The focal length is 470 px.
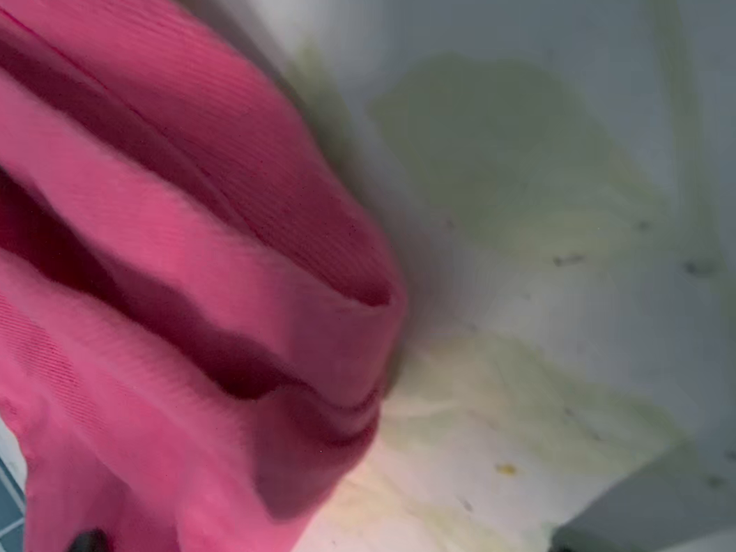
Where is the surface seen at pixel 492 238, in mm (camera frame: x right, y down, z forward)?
(19, -5, 72)

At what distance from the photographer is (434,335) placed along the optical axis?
0.282ft

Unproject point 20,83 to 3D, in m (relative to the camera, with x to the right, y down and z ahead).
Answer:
(-0.066, -0.034, 0.094)

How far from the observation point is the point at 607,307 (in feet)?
0.21

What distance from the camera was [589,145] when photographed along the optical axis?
5.9cm

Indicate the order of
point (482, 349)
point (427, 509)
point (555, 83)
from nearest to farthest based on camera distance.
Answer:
point (555, 83) → point (482, 349) → point (427, 509)

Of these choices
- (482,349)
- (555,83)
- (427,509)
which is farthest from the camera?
(427,509)

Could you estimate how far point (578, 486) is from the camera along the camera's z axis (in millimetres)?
77

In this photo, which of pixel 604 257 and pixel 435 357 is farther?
pixel 435 357

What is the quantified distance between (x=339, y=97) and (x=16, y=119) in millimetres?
63

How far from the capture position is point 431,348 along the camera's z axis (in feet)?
0.29

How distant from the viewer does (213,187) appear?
0.09m

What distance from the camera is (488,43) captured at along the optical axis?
6.3 centimetres

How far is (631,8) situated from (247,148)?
58 mm

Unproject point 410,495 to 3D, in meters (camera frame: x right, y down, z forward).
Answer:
(0.010, 0.048, 0.107)

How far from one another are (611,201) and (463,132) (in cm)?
2.2

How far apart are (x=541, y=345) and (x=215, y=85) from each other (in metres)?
0.07

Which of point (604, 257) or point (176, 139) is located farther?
point (176, 139)

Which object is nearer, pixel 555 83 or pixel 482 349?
pixel 555 83

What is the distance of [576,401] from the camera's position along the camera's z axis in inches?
2.85

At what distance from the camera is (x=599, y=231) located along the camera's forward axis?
0.203 ft

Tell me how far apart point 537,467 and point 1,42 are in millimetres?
126

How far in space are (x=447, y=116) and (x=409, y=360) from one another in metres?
0.04
